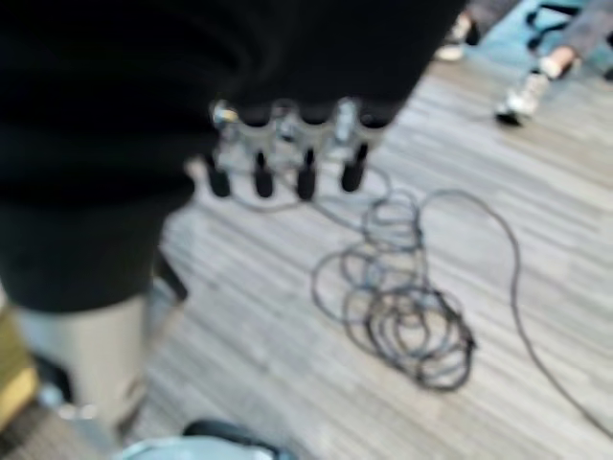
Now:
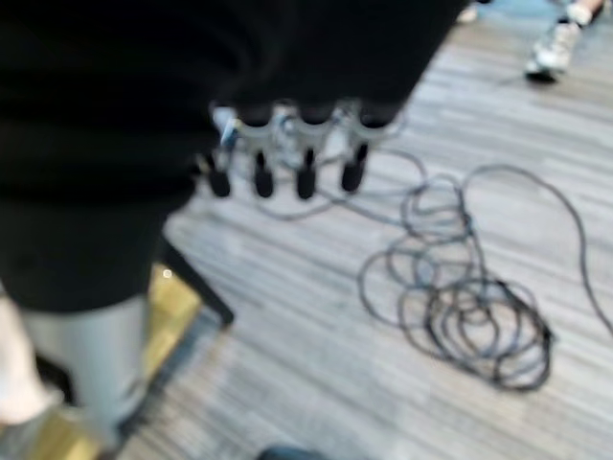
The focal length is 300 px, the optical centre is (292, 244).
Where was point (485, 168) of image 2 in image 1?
[444, 191]
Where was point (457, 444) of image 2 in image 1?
[375, 432]
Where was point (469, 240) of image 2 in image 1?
[418, 252]
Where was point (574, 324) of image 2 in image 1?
[497, 338]
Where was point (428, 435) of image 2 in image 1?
[350, 421]
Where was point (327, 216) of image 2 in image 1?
[295, 213]
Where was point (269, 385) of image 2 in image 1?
[210, 361]
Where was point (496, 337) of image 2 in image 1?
[426, 340]
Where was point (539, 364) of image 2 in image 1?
[460, 369]
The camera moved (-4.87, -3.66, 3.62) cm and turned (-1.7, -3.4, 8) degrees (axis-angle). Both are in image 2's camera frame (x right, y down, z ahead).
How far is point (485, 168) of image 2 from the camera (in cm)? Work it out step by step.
In image 1: (444, 191)
Lens distortion: small
Corrected for the turn = (444, 191) rotated by (1.7, 3.4, -8) degrees = (458, 157)
Parallax in x = 458 − 485 = -27 px
Pixels from centre = 458 − 292 = 166 px
Depth = (focal length × move right − pixels from centre × move ahead) / parallax = (300 × (-4.87) − 166 × 3.62) / (-27) = (-1461 − 600.92) / (-27) = -2061.92 / (-27) = 76.4 cm
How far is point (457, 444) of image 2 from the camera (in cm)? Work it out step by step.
In image 1: (375, 432)
Lens distortion: small
Corrected for the turn = (375, 432) rotated by (1.7, 3.4, -8) degrees = (418, 409)
Parallax in x = 418 − 457 = -39 px
Pixels from centre = 418 − 292 = 126 px
Depth = (focal length × move right − pixels from centre × move ahead) / parallax = (300 × (-4.87) − 126 × 3.62) / (-39) = (-1461 − 456.12) / (-39) = -1917.12 / (-39) = 49.2 cm
